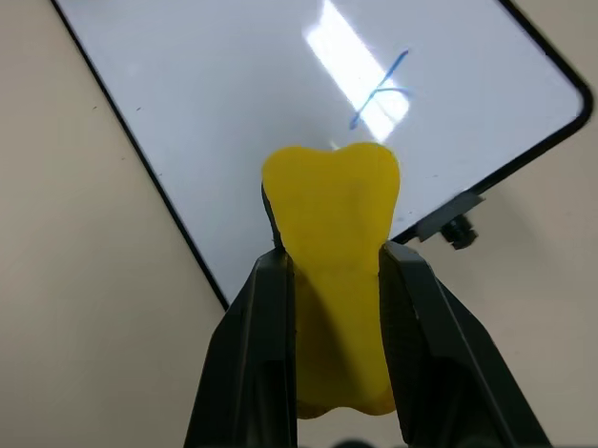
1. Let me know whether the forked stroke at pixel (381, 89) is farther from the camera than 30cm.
No
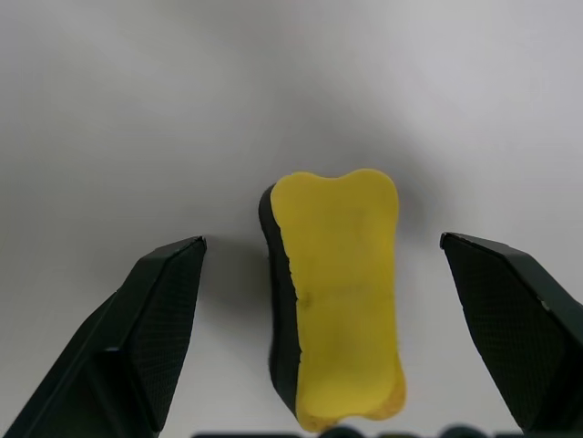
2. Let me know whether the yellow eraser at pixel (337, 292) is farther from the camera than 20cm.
No
